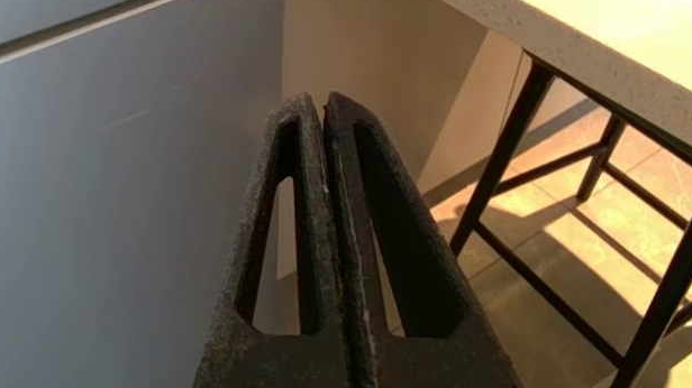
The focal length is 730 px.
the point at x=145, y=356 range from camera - 40.1 in
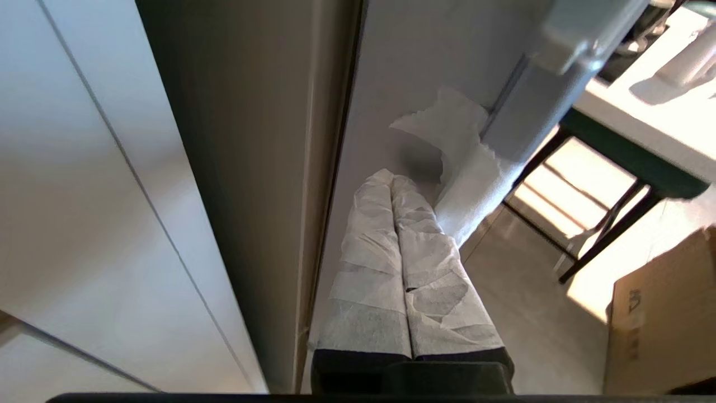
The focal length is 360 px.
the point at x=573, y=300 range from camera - 53.9 in
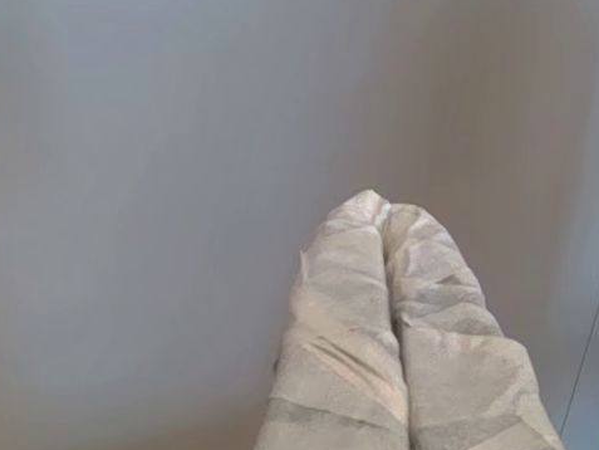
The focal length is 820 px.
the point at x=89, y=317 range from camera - 16.1 in
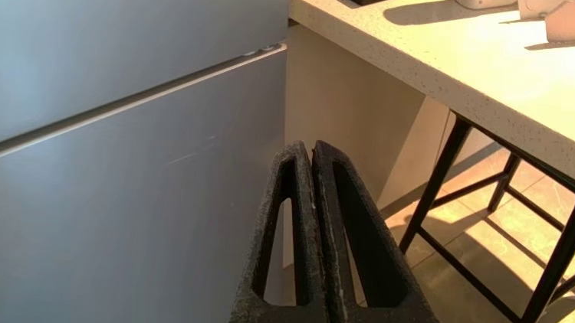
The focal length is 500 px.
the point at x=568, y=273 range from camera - 55.3 in
